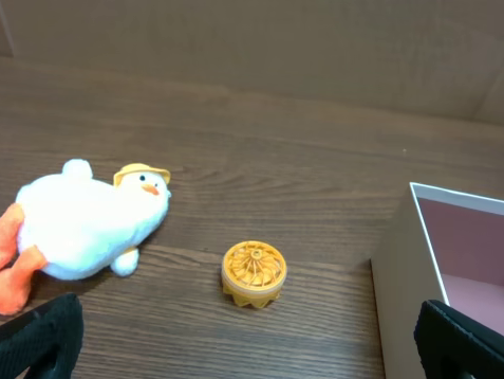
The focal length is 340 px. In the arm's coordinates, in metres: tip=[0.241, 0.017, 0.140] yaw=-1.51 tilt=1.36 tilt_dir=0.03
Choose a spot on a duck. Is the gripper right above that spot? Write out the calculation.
Duck: pixel (77, 221)
Where the gripper would land: below the picture
Error right in the picture ~ -0.108 m
Error up in the picture ~ 0.117 m
Picture right, in the arm's axes = (cos(yaw), sin(yaw)) = (cos(-1.51), sin(-1.51)) = (0.061, -0.998)
Picture up, in the arm's axes = (-sin(yaw), cos(yaw)) = (0.998, 0.061)
Move = error right * picture right + error up * picture up = -0.108 * (0.061, -0.998) + 0.117 * (0.998, 0.061) = (0.110, 0.115) m
Target = tip + move = (0.241, 0.017) + (0.110, 0.115) = (0.351, 0.132) m
Distance to move = sqrt(0.110**2 + 0.115**2) = 0.159 m
Lined up (within 0.02 m)? 0.159 >= 0.02, so no
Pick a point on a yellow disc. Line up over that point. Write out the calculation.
Yellow disc: pixel (254, 263)
Where the gripper would land: below the picture
Error right in the picture ~ 0.021 m
Error up in the picture ~ 0.125 m
Picture right, in the arm's axes = (cos(yaw), sin(yaw)) = (cos(-1.51), sin(-1.51)) = (0.061, -0.998)
Picture up, in the arm's axes = (-sin(yaw), cos(yaw)) = (0.998, 0.061)
Move = error right * picture right + error up * picture up = 0.021 * (0.061, -0.998) + 0.125 * (0.998, 0.061) = (0.126, -0.013) m
Target = tip + move = (0.241, 0.017) + (0.126, -0.013) = (0.367, 0.004) m
Distance to move = sqrt(0.126**2 + (-0.013)**2) = 0.127 m
Lined up before moving (within 0.02 m)? 0.127 >= 0.02, so no
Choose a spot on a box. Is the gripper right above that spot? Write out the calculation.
Box: pixel (465, 240)
Where the gripper would land: below the picture
Error right in the picture ~ 0.198 m
Error up in the picture ~ 0.147 m
Picture right, in the arm's axes = (cos(yaw), sin(yaw)) = (cos(-1.51), sin(-1.51)) = (0.061, -0.998)
Picture up, in the arm's axes = (-sin(yaw), cos(yaw)) = (0.998, 0.061)
Move = error right * picture right + error up * picture up = 0.198 * (0.061, -0.998) + 0.147 * (0.998, 0.061) = (0.159, -0.189) m
Target = tip + move = (0.241, 0.017) + (0.159, -0.189) = (0.400, -0.172) m
Distance to move = sqrt(0.159**2 + (-0.189)**2) = 0.247 m
Lined up (within 0.02 m)? 0.247 >= 0.02, so no
